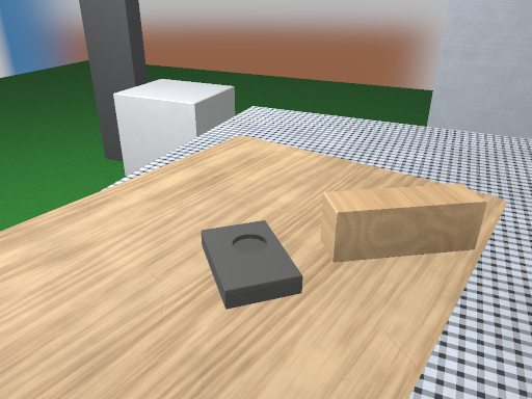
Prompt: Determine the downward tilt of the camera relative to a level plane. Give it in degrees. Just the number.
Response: 27

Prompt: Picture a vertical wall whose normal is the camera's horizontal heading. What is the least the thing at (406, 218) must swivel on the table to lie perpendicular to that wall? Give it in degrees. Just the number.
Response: 80

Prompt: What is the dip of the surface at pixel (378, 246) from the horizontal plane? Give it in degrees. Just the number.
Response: 90

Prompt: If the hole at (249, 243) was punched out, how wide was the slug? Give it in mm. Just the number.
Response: 31

